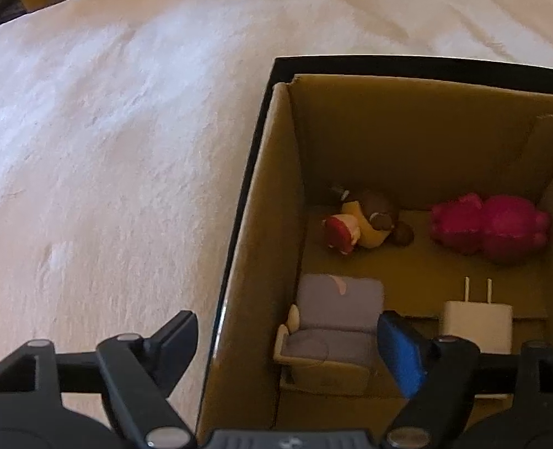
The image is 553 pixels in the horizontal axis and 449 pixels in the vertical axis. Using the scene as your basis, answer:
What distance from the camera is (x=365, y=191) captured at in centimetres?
22.1

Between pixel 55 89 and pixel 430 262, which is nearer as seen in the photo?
pixel 430 262

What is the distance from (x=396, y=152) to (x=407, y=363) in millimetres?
123

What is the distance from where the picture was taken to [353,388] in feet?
0.56

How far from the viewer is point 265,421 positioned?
165 millimetres

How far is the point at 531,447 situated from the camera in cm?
5.0

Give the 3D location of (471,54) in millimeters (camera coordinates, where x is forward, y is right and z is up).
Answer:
(349, 192, 169)

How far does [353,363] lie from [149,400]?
103 mm

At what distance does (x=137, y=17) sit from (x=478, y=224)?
20.08 inches

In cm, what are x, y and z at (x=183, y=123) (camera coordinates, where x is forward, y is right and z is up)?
(32.8, -7.7, 8.3)

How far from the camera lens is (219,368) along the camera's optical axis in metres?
0.12

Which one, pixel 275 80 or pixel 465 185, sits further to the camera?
pixel 275 80

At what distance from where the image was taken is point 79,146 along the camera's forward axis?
0.34 meters

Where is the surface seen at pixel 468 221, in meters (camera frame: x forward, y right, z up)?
(0.196, 0.099, 0.002)

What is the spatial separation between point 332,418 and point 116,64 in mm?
425

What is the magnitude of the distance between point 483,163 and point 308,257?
0.11 m

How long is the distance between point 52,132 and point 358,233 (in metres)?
0.33

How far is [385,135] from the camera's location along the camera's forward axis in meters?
0.19

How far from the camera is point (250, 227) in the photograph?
0.475 ft

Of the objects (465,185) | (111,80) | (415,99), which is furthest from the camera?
(111,80)

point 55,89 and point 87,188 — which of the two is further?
point 55,89

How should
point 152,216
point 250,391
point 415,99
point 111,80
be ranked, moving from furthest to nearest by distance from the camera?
point 111,80, point 152,216, point 415,99, point 250,391

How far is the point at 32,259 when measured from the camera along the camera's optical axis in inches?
10.81
